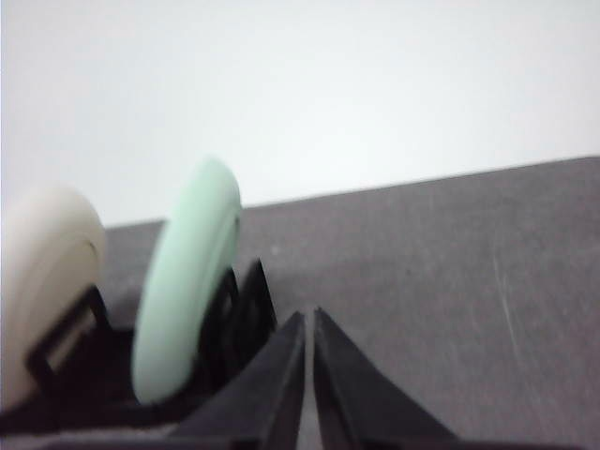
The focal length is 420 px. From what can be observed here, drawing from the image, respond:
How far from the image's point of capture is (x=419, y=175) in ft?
2.422

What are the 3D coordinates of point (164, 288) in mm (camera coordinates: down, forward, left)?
(40, 265, 90)

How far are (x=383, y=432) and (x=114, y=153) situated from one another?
2.569 feet

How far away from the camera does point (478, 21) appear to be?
0.635 metres

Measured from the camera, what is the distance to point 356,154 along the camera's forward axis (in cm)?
72.8

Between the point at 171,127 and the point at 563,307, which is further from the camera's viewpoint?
the point at 171,127

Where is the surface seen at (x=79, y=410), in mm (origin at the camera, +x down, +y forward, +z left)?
(155, 353, 190)

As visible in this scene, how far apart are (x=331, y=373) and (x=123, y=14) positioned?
729 millimetres

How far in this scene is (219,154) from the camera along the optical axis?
0.740 metres

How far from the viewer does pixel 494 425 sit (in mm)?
294

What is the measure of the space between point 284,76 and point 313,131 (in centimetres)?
10.0

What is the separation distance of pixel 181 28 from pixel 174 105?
119 mm

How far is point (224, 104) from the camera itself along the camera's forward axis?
70.5 cm

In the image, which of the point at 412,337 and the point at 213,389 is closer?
the point at 213,389

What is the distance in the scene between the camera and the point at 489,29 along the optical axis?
2.096 ft

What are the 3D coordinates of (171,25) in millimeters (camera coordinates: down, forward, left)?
(-307, 660, 212)

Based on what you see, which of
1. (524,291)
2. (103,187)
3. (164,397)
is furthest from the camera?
(103,187)

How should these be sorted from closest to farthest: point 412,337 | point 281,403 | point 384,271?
point 281,403 < point 412,337 < point 384,271

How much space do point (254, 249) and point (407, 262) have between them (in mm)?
222

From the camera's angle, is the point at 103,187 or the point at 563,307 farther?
the point at 103,187

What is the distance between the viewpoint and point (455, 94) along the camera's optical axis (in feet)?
2.230

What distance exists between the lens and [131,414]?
1.139ft

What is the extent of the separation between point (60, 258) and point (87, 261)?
51 millimetres
